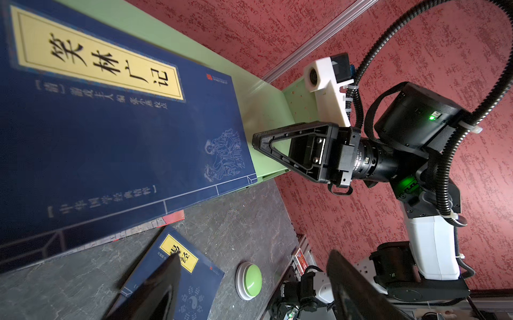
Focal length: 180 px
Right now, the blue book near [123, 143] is 4 in from the gripper tips.
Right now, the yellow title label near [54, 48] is 6 in from the gripper tips.
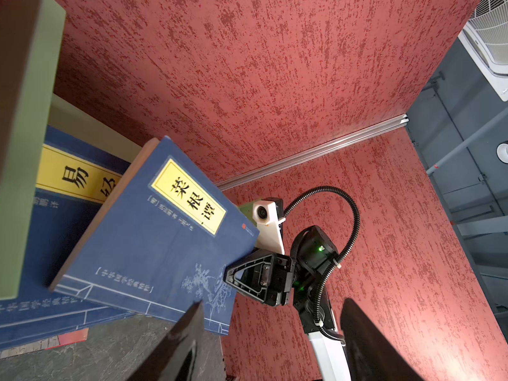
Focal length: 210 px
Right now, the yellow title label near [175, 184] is 6 in from the gripper tips.
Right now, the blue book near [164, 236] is 6 in from the gripper tips.
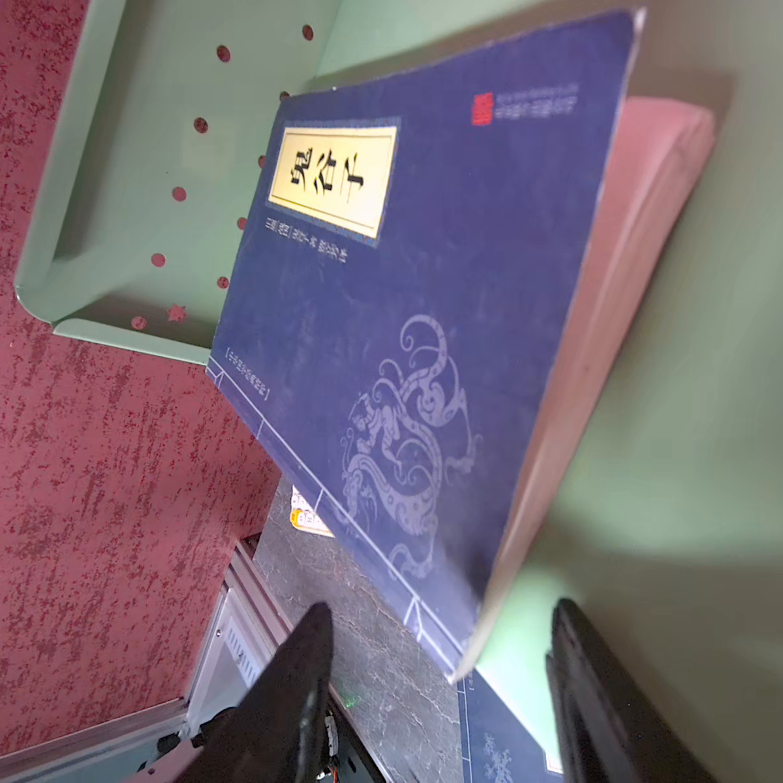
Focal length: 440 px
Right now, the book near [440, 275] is 3 in from the gripper tips.
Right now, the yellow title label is 6 in from the gripper tips.
